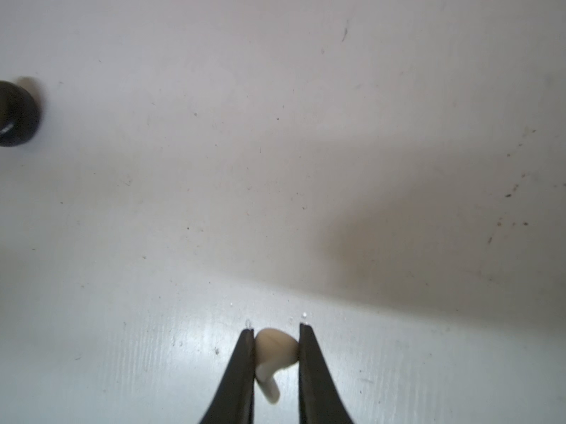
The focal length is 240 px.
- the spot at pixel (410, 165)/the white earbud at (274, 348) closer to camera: white earbud at (274, 348)
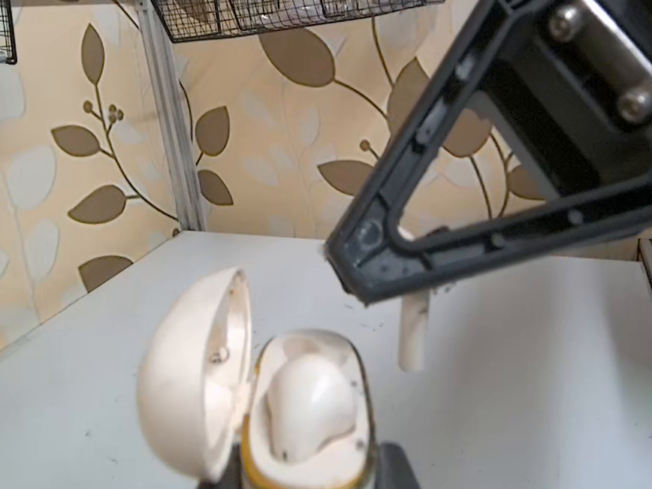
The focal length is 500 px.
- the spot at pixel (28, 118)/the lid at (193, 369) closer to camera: lid at (193, 369)
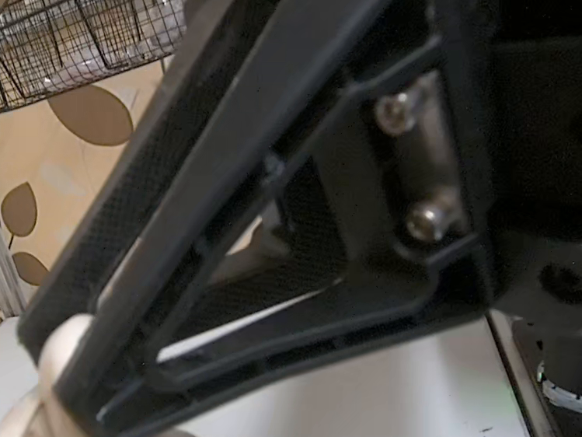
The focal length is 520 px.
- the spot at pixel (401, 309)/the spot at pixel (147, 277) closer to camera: spot at pixel (147, 277)
